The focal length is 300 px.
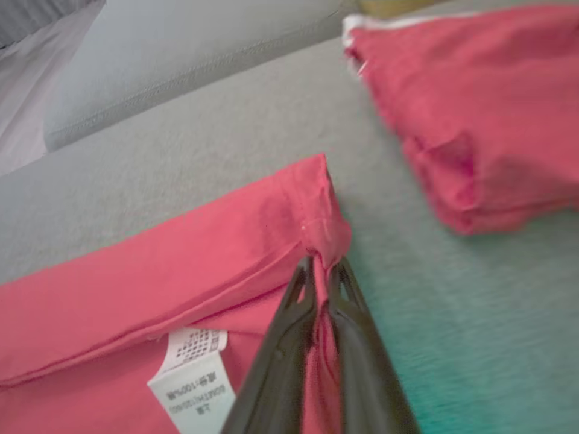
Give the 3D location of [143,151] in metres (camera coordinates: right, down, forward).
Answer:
(-0.118, -0.053, 0.260)

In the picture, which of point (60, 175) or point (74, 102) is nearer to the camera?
point (60, 175)

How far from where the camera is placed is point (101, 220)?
216 mm

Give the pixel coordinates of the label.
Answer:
(191,377)

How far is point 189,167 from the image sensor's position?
0.222 meters

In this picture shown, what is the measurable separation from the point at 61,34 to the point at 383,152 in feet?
10.804

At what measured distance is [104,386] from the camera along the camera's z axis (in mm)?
143

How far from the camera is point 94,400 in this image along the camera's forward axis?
140 mm

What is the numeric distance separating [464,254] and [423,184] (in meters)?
0.039

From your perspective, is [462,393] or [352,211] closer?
[462,393]

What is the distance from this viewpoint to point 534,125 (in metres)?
0.112

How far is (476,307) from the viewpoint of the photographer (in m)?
0.114

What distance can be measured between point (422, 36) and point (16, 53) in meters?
3.669

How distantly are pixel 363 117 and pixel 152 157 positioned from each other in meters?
0.165

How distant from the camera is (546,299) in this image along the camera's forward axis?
0.107 metres

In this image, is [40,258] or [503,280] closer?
[503,280]

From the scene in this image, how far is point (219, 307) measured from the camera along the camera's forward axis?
13.3 cm

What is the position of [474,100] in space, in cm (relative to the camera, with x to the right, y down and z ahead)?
(8.1, -5.1, 12.6)
